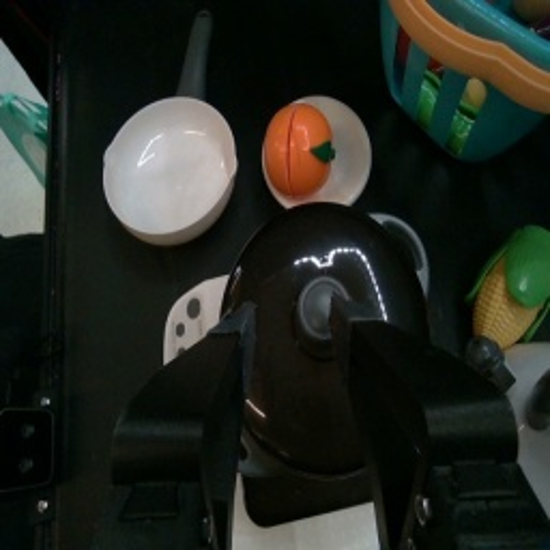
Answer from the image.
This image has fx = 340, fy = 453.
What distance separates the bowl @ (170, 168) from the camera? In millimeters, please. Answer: 330 mm
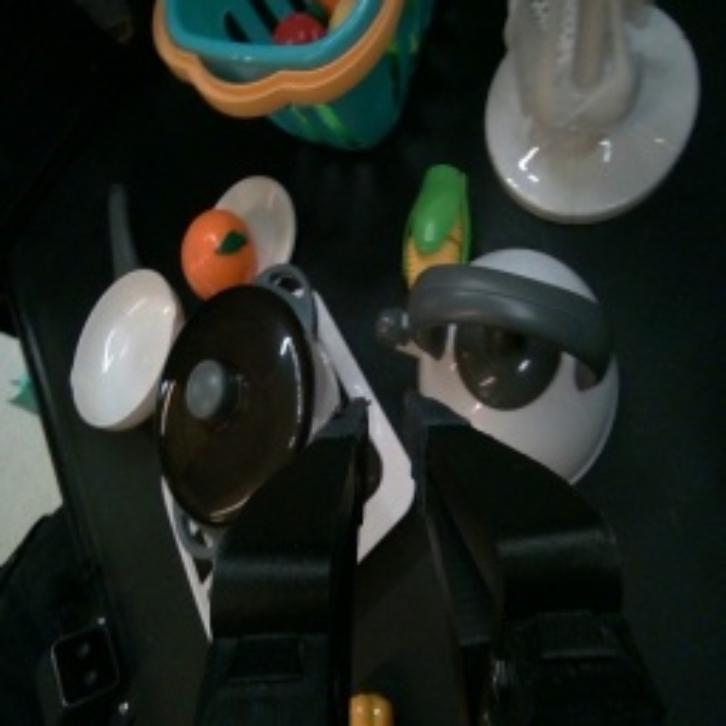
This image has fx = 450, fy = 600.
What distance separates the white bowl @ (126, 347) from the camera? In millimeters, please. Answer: 438 mm
